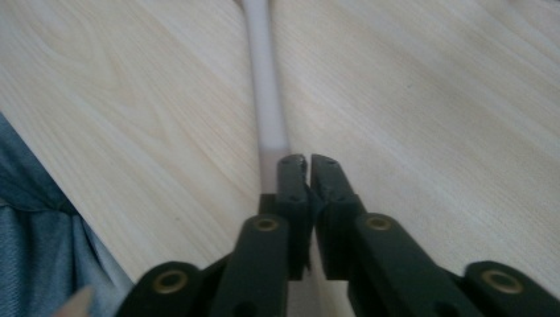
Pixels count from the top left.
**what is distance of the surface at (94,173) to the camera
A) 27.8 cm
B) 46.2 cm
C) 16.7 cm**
C

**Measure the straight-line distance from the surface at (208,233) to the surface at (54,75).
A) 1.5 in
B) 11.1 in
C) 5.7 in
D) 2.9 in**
C

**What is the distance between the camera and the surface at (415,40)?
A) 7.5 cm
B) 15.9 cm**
B

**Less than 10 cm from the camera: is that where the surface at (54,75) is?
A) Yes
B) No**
B

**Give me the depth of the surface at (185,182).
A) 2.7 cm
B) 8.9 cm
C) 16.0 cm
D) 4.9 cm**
C

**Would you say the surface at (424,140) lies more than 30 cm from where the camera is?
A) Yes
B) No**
B

